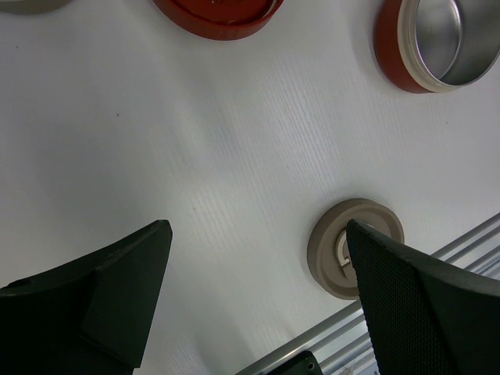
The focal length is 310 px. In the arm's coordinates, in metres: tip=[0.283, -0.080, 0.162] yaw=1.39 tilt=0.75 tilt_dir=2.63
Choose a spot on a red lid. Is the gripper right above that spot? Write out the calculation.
Red lid: pixel (219, 19)
Going straight down, the gripper lands at: (212, 183)
Error right in the picture ≈ 0.002 m
Error up in the picture ≈ 0.132 m
Picture right, in the arm's axes = (cos(yaw), sin(yaw)) = (cos(1.39), sin(1.39)) = (0.180, 0.984)
Picture up, in the arm's axes = (-sin(yaw), cos(yaw)) = (-0.984, 0.180)
Move = error right × picture right + error up × picture up = 0.002 × (0.180, 0.984) + 0.132 × (-0.984, 0.180) = (-0.130, 0.026) m
New position = tip + move = (0.283, -0.080) + (-0.130, 0.026) = (0.153, -0.054) m
Distance to move = √((-0.130)² + 0.026²) = 0.133 m
Lined up (within 0.02 m)? 0.133 ≥ 0.02, so no
